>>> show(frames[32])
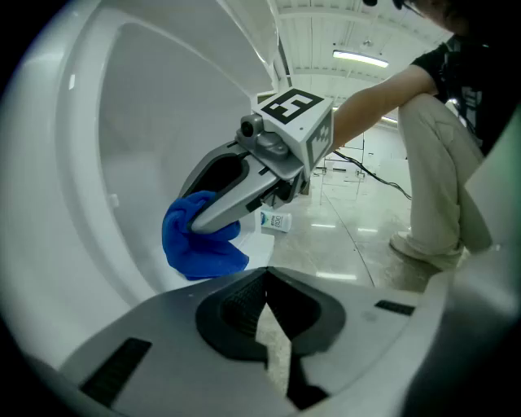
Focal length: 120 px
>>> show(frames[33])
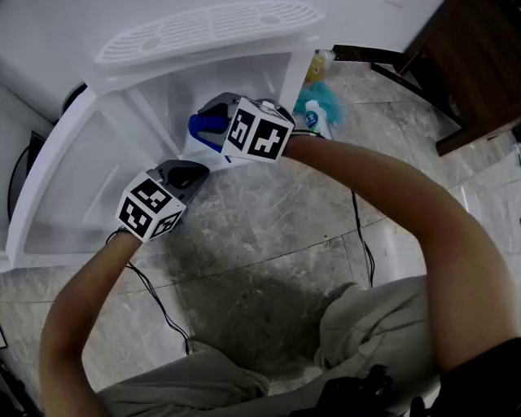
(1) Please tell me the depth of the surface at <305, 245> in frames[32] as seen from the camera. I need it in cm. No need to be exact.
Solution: around 36 centimetres
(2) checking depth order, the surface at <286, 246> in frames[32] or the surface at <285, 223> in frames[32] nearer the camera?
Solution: the surface at <286, 246> in frames[32]
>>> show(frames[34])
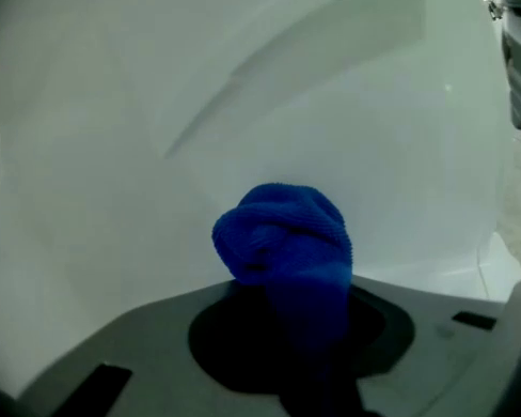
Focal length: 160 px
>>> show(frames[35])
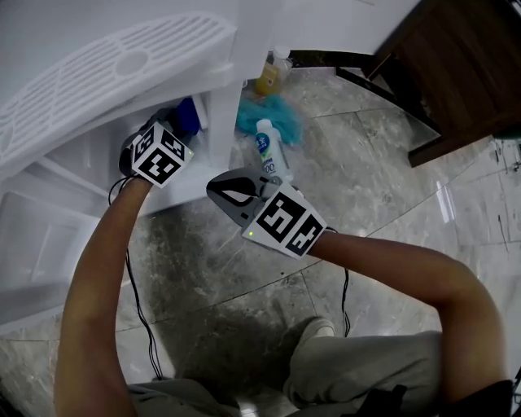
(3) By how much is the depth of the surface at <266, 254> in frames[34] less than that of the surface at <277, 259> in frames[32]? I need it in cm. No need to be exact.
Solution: 22 centimetres
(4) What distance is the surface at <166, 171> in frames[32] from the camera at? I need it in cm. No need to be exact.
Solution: around 22 centimetres
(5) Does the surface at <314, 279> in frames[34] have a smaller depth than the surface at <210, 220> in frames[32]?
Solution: yes
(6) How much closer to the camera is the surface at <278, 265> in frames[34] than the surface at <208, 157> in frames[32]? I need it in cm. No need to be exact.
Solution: 7 centimetres
